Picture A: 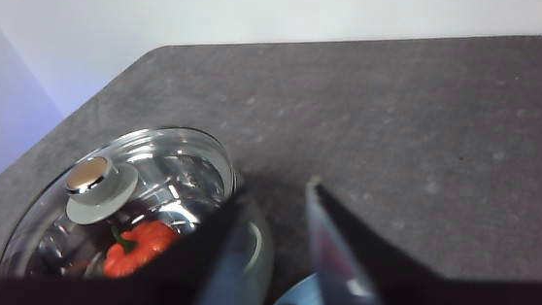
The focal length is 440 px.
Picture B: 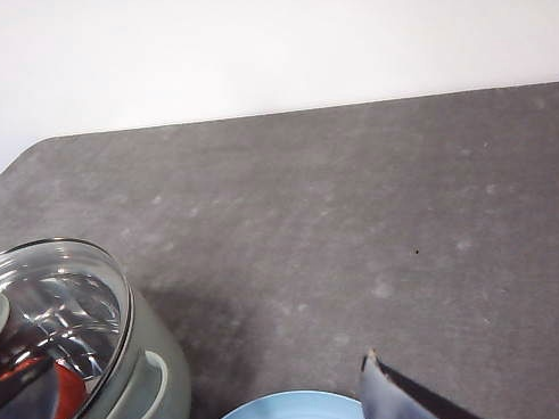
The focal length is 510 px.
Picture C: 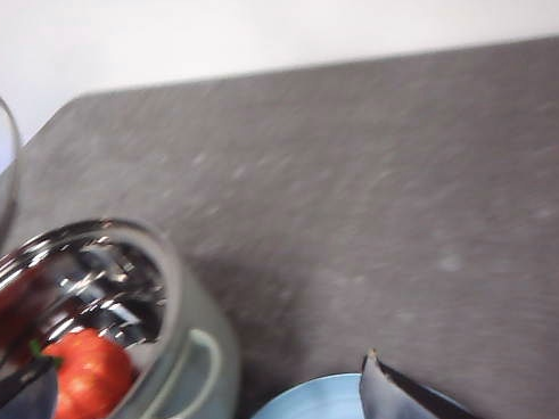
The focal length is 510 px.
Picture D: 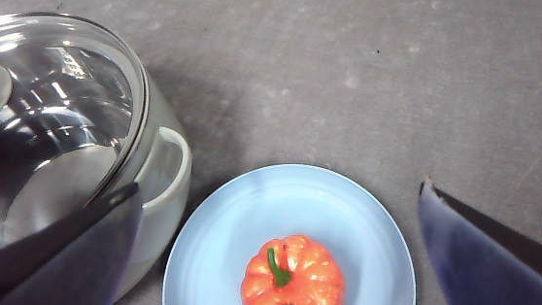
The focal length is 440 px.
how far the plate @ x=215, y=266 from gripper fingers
About 278 mm
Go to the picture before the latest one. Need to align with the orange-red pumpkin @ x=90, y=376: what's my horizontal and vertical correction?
Left: 89 mm, then down: 141 mm
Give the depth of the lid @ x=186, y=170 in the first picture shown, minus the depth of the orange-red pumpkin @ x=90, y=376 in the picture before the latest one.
126 mm
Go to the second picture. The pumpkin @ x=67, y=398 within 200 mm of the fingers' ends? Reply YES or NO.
NO
